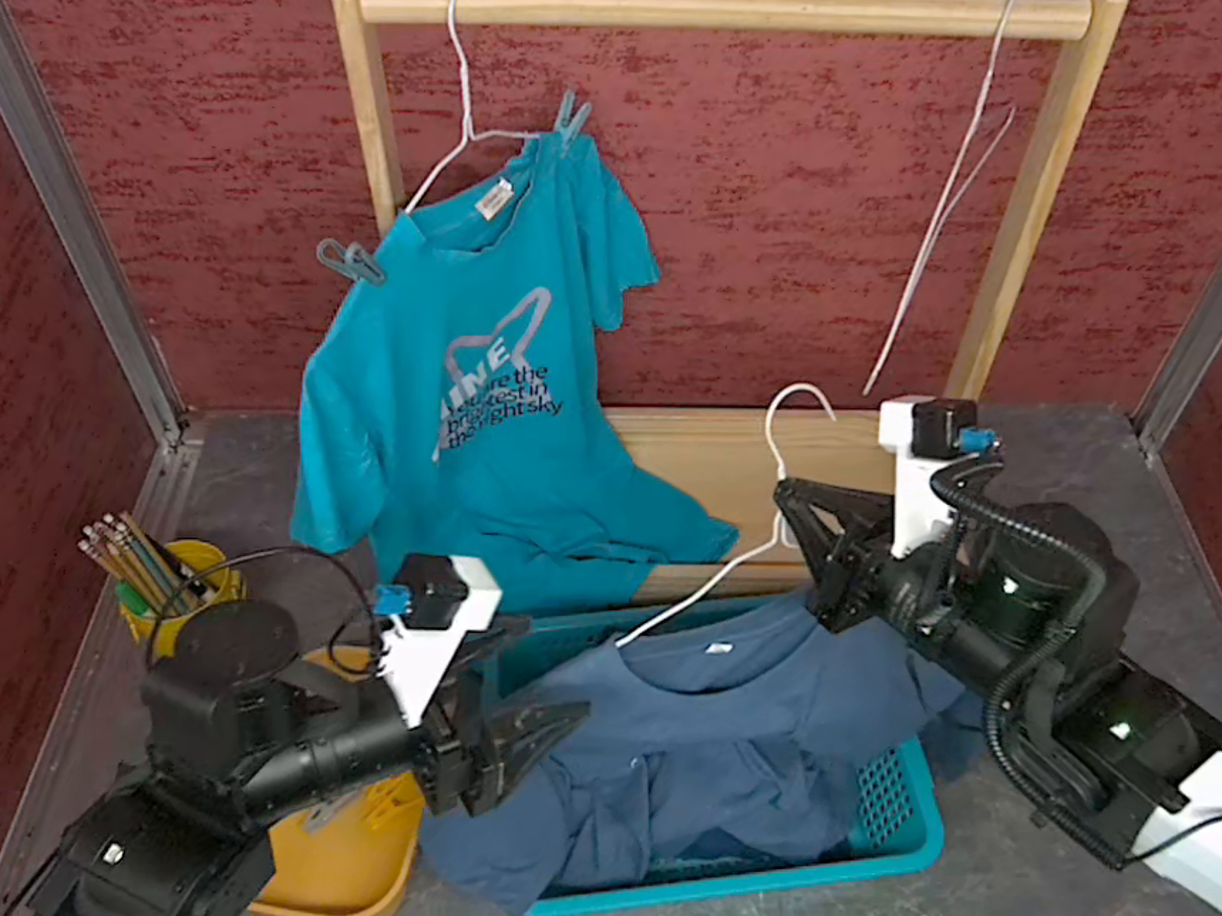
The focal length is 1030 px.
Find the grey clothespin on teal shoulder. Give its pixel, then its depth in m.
(354, 262), 0.711 m
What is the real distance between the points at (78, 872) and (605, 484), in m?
0.735
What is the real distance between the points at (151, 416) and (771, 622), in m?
0.854
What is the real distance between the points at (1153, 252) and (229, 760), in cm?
103.5
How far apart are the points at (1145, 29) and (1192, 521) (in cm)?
56.3
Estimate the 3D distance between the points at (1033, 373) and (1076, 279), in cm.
13.7
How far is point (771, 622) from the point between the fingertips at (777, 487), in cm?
10.3
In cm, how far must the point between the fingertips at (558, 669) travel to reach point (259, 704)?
19.8
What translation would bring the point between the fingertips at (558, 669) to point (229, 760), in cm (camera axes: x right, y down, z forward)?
-14.8, 2.2, -14.5
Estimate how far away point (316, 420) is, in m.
0.751
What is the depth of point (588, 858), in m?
0.830
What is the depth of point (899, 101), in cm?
94.8
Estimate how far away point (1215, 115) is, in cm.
96.9
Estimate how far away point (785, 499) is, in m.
0.675
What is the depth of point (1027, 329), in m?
1.166
